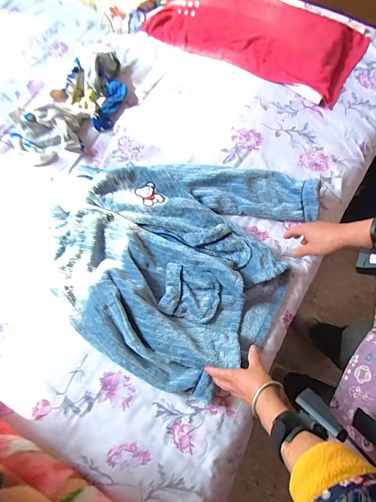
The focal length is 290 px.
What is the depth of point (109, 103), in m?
0.793
